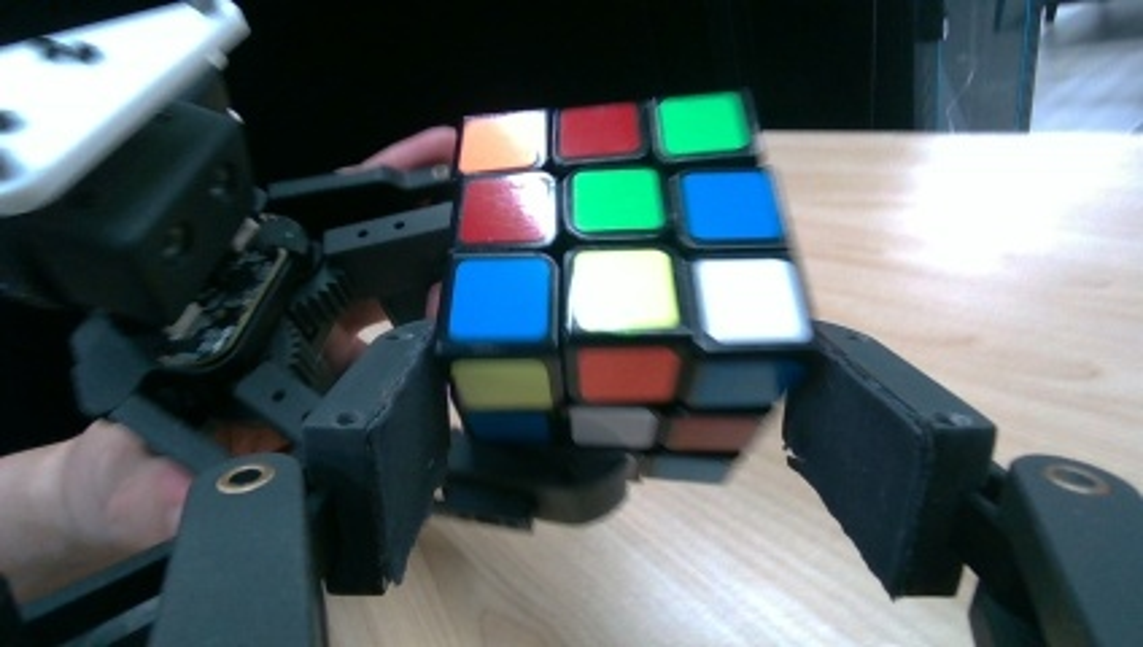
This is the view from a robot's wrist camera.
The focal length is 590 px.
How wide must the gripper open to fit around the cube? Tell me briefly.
About 2 inches.
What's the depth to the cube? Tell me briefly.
It's 4 inches away.
